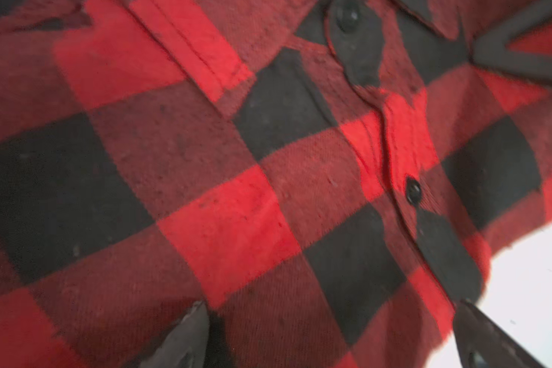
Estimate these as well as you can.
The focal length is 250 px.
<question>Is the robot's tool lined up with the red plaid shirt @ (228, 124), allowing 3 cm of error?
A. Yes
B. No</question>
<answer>B. No</answer>
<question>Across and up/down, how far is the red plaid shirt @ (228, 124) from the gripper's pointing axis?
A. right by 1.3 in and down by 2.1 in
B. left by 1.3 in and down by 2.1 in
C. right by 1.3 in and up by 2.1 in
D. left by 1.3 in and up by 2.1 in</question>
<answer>D. left by 1.3 in and up by 2.1 in</answer>
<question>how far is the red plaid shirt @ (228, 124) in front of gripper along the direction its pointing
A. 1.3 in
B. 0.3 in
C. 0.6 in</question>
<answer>A. 1.3 in</answer>
